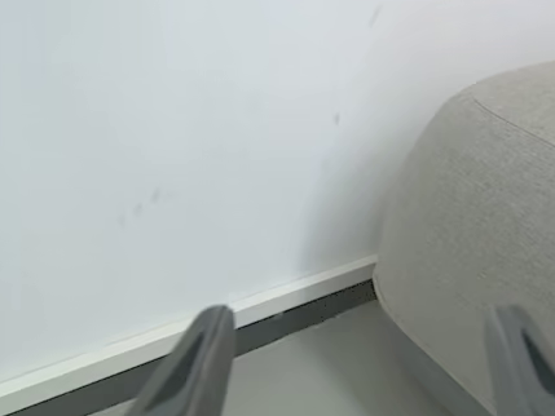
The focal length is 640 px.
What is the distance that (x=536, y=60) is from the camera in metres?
0.737

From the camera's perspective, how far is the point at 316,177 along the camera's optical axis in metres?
0.630

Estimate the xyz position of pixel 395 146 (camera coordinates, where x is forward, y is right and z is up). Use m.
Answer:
(0.668, 0.123, 0.065)

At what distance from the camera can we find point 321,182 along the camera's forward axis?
0.638 meters

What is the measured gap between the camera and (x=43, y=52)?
42.2cm

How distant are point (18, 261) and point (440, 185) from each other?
0.326 metres

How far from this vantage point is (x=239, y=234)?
61.1 cm

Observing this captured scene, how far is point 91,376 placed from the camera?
57.8 centimetres

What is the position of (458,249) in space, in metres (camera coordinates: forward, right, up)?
(0.487, 0.141, -0.032)

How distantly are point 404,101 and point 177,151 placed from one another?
9.84 inches

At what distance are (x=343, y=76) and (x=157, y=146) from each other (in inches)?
7.18

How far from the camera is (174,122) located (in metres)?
0.504

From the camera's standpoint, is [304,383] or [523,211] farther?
[304,383]

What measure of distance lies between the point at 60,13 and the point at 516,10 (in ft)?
1.540

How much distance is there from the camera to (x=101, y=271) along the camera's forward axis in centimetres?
54.1

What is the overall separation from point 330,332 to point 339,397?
0.094 metres

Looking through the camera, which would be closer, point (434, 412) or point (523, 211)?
point (523, 211)

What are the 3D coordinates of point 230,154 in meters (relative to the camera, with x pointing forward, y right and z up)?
(0.553, -0.039, 0.045)

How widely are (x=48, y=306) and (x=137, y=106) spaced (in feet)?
0.592

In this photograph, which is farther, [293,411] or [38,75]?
[293,411]

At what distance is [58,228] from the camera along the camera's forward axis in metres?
0.496
